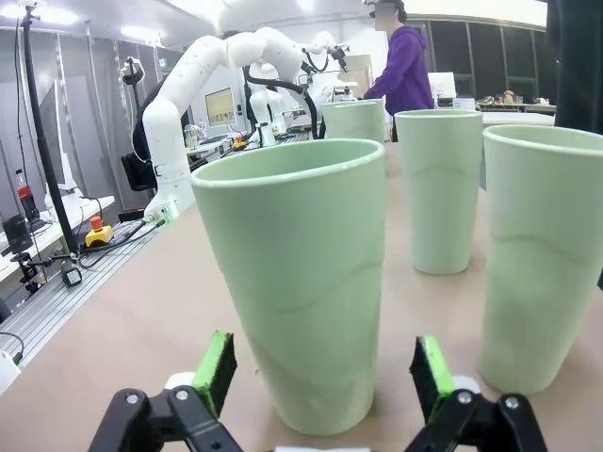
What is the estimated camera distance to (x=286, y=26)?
5.24 metres

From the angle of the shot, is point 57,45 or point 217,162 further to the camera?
point 57,45

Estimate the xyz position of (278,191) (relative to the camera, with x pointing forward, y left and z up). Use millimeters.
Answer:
(112, 8, 16)

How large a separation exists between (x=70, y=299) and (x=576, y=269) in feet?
3.02

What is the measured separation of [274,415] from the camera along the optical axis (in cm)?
20.7

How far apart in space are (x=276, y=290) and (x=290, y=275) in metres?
0.01

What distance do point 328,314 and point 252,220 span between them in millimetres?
52

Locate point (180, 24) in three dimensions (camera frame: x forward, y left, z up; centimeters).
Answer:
(442.9, 196.0, 345.6)

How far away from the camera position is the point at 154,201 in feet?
3.33

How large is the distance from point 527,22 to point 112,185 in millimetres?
7568

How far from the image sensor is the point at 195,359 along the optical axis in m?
0.27

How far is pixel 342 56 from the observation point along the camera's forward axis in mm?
2118

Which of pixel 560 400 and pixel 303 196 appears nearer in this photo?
pixel 303 196

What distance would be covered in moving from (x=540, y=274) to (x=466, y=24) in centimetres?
658.2

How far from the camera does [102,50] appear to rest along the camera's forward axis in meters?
3.82

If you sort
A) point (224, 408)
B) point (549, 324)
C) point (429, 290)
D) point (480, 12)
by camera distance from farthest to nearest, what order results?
point (480, 12) → point (429, 290) → point (224, 408) → point (549, 324)

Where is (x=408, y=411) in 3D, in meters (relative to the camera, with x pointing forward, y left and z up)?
(0.192, -0.069, -0.113)

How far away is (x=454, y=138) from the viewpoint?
0.26 meters

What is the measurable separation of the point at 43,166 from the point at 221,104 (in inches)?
117.12

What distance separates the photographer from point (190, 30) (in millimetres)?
4785

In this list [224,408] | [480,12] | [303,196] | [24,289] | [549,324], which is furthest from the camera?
[480,12]

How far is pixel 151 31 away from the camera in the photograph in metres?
4.36

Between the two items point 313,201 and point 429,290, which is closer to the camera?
point 313,201
